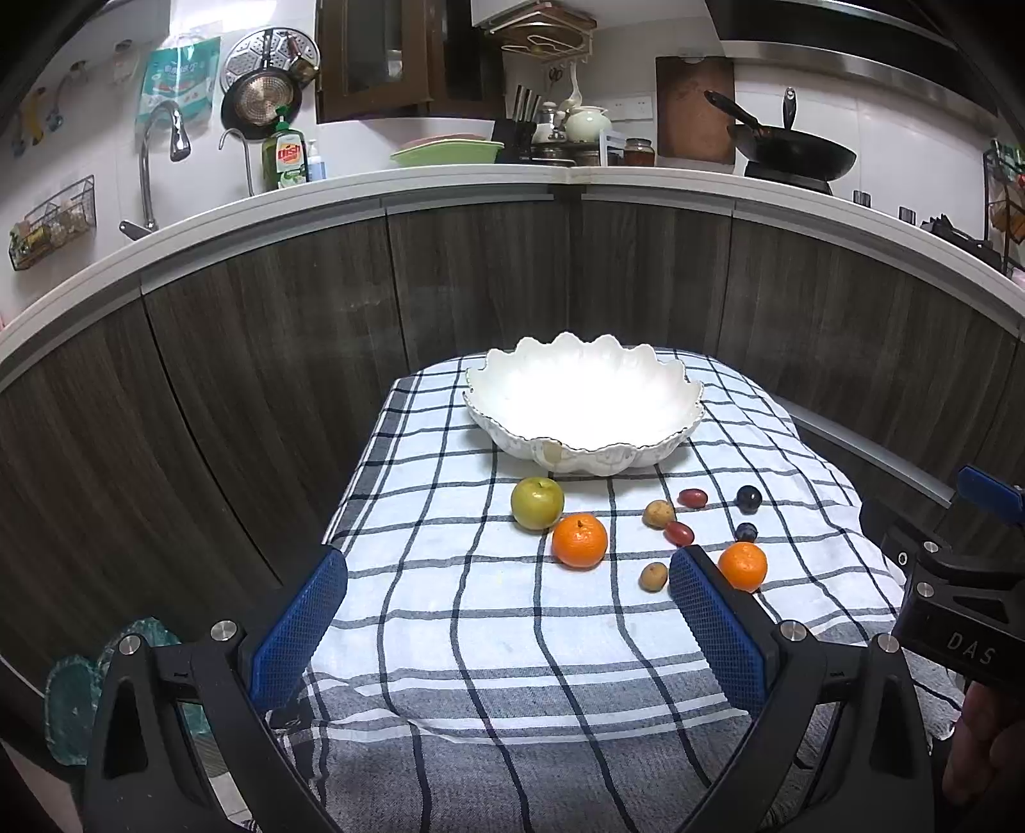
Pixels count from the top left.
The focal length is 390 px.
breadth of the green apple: 4.6 cm
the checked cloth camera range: 22.9 cm
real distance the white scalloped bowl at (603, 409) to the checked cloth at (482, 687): 37.9 cm
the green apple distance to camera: 33.2 cm
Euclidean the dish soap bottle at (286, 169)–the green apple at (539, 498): 97.1 cm
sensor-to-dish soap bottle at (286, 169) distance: 68.3 cm
